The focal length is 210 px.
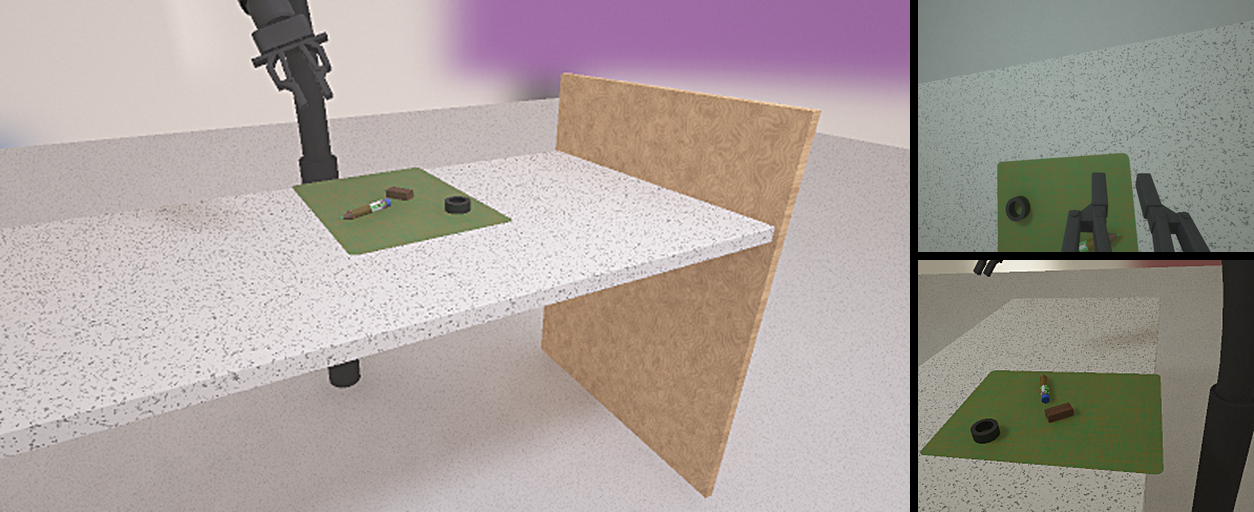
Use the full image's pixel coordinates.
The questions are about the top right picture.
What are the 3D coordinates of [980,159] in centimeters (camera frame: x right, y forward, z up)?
(-25.2, 49.5, -8.1)

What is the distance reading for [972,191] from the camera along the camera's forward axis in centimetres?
49.2

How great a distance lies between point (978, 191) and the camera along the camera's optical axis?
19.13 inches

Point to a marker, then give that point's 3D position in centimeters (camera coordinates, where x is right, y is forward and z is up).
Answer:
(1089, 243), at (0.7, 37.7, -21.3)

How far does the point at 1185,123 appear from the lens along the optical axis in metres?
0.37

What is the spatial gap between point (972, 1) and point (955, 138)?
1.40 m

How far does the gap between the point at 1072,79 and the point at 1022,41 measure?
3.351 ft

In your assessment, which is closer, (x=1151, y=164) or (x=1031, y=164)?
(x=1151, y=164)

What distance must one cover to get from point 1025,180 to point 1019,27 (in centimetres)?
117.4

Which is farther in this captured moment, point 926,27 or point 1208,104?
point 926,27

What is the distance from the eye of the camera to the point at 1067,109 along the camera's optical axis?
44.0 centimetres

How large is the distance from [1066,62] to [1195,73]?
0.26 m

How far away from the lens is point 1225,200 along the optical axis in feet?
1.10

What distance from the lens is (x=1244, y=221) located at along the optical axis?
1.064 feet

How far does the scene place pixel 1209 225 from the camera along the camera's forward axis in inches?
13.30

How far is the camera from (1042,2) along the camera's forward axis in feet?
4.21

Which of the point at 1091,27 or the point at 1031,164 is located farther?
the point at 1091,27

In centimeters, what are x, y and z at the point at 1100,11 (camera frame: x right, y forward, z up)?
(8.0, 115.6, 63.7)
